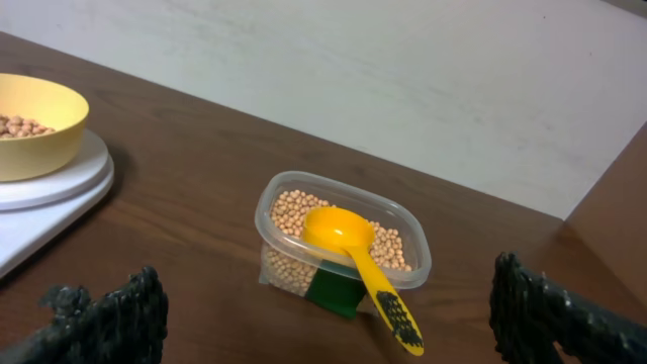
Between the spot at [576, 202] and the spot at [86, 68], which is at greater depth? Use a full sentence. Between the spot at [86, 68] and the spot at [576, 202], the one that lies farther from the camera is the spot at [576, 202].
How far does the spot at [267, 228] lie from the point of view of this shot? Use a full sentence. The camera depth at the spot at [267, 228] is 10.4 inches.
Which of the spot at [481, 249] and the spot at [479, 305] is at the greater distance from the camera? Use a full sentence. Ranking the spot at [481, 249] and the spot at [479, 305] by depth, the farther comes out as the spot at [481, 249].
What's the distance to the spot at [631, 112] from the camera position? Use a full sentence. The distance from the camera to the spot at [631, 112] comes out to 23.0 inches.
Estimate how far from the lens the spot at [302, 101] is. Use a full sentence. Seen from the camera, the spot at [302, 101] lies at a depth of 23.6 inches.
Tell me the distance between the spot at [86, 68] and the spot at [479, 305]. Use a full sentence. Measured in 3D, the distance from the spot at [86, 68] to the spot at [479, 305] is 27.8 inches.
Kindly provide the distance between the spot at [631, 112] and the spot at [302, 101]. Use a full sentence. The estimated distance from the spot at [302, 101] to the spot at [631, 112] is 23.3 inches.
